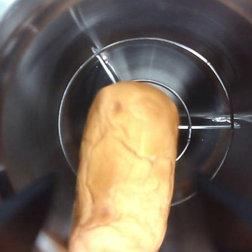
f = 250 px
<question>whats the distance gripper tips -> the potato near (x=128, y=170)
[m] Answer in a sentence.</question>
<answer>From the end effector fingertips to the potato near (x=128, y=170) it is 0.018 m.</answer>
